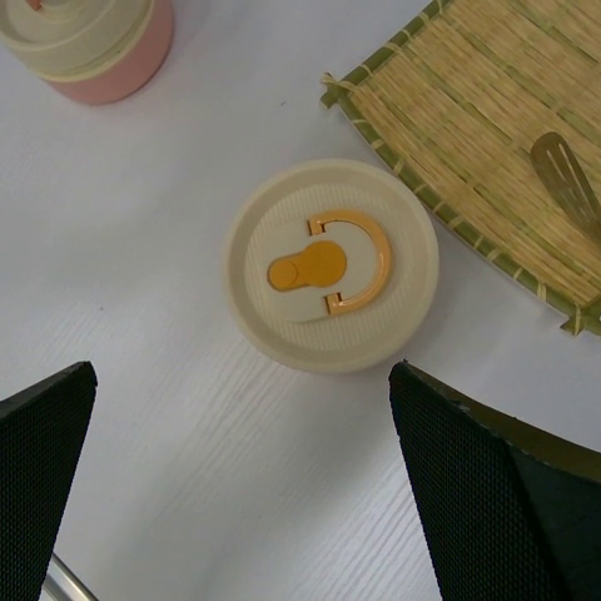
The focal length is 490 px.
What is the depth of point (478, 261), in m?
0.302
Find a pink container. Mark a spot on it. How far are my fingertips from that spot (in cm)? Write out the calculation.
Where the fingertips would meet: at (239, 371), depth ≈ 14.9 cm
Pink container: at (94, 49), depth ≈ 32.6 cm
Ahead = object depth − fingertip depth = 32.6 − 14.9 = 17.7 cm
Right of the fingertips ≈ -10.2 cm
Down from the fingertips ≈ -19.1 cm
Straight-line distance = √(ahead² + right² + down²) = √(17.7² + (-10.2)² + (-19.1)²) = 28.0 cm
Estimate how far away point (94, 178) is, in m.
0.374
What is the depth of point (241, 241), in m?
0.274
